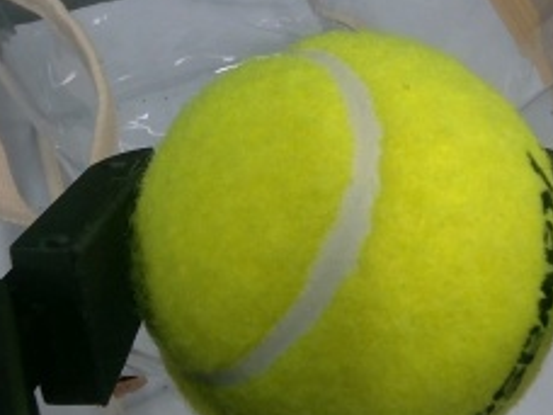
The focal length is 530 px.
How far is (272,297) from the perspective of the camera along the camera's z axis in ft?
0.211

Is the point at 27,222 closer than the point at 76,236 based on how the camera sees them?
No

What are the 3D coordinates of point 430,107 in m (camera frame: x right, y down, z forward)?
(0.021, -0.014, 0.070)

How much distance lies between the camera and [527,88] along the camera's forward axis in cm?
37.8

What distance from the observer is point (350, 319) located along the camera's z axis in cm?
6.2

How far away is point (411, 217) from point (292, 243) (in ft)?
0.048

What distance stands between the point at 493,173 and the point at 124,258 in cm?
5.8

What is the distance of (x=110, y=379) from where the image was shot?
82mm

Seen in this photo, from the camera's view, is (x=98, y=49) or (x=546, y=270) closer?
(x=546, y=270)

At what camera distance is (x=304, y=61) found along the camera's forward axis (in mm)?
76

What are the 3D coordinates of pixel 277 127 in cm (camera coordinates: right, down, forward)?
(0.0, -1.1, 7.0)

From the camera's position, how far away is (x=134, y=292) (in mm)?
88

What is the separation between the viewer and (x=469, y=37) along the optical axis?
1.297 ft

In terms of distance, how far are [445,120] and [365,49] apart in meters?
0.017

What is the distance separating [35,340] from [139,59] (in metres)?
0.342

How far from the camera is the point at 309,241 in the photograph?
2.47 inches

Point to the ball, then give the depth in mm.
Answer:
(348,256), 62 mm

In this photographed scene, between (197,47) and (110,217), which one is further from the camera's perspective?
(197,47)
